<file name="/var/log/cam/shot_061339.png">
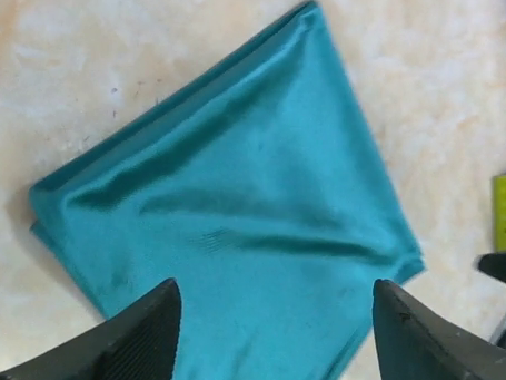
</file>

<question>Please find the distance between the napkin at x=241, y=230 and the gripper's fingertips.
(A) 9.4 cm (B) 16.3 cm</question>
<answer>(B) 16.3 cm</answer>
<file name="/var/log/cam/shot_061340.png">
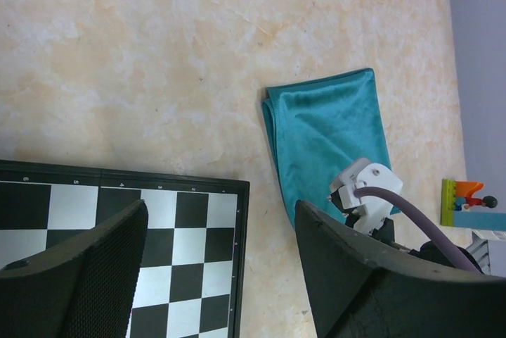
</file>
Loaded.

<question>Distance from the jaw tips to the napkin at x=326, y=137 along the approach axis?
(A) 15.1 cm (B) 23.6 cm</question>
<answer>(B) 23.6 cm</answer>
